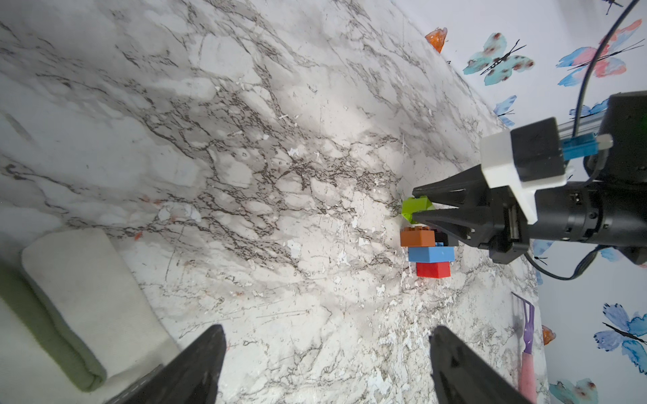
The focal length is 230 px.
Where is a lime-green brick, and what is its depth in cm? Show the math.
Location: (417, 206)
Opposite edges: (404, 217), (427, 198)
Size in the image = √((427 − 404)² + (217 − 198)²) = 30 px
Real size ≈ 3.5 cm
Depth = focal length × real size ÷ size in the image = 230 × 3.5 ÷ 30 = 26.8 cm
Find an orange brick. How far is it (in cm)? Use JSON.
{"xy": [417, 237], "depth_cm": 28.8}
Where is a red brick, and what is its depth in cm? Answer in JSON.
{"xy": [433, 269], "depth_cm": 30.1}
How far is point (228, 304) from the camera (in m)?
0.179
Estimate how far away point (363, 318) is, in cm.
25.3
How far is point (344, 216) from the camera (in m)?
0.258
